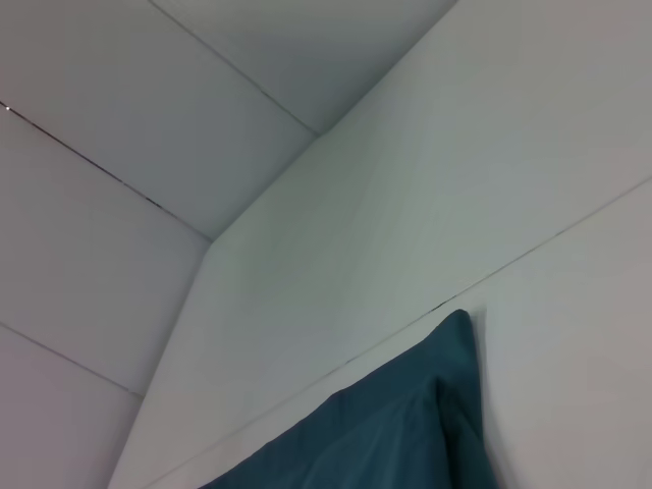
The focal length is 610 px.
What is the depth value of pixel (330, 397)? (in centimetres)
55.2
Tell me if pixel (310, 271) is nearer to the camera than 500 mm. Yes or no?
no
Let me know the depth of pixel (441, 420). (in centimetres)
40.5
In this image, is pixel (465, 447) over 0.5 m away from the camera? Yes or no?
no
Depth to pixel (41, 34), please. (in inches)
41.8
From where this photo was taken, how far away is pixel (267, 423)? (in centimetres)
62.9
